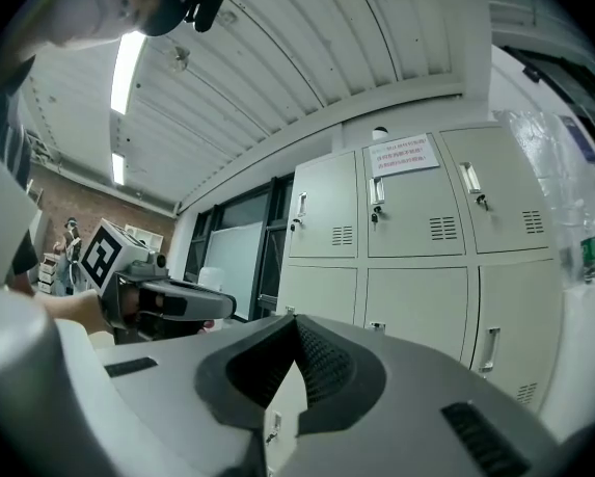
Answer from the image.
Depth estimate for the spot at 177,243, please. Answer: 3.39 m
Who's closer to the camera, the spot at 424,296 or the spot at 240,270? Answer: The spot at 424,296
Please tell me the depth of the spot at 221,276 as seen from the camera. Answer: 1.58 m
What's the depth to the spot at 317,336? Answer: 0.08 m
What depth would a depth sensor at the camera report for the spot at 336,291? Answer: 0.45 m
